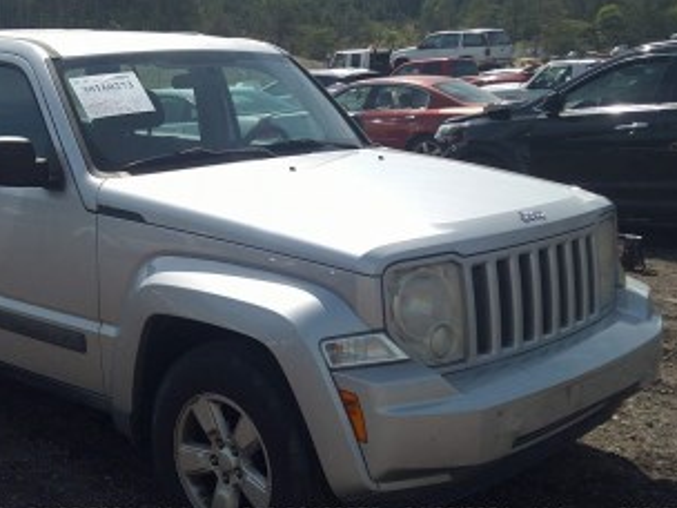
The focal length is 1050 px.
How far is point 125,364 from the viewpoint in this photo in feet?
12.8

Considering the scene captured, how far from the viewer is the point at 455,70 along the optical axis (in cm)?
2936

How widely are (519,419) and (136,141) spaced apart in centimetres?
193

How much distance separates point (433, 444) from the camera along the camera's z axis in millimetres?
3248

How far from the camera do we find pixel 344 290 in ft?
10.8

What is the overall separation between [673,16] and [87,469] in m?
76.6

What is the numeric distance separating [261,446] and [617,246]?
1.82 meters

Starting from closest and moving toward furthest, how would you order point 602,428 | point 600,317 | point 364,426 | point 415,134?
point 364,426 → point 600,317 → point 602,428 → point 415,134

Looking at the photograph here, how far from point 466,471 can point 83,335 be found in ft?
5.33

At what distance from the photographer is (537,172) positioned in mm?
9817

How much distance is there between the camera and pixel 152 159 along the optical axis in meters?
4.24

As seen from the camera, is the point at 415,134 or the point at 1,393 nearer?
the point at 1,393

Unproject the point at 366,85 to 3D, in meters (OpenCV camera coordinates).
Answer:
(0.39, -2.41, 15.23)

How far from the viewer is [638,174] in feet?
30.0

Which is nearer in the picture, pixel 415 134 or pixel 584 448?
pixel 584 448

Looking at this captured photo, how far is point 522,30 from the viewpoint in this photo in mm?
81333

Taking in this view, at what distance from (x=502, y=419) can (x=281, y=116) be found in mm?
2098

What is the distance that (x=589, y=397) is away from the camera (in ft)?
12.3

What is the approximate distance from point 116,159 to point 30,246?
21.3 inches

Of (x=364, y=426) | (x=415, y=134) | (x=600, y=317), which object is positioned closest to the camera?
(x=364, y=426)

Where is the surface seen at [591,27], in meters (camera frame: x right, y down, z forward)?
(16.96, -15.32, 73.46)

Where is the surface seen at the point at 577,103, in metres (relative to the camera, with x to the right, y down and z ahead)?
(2.13, -1.35, 9.73)
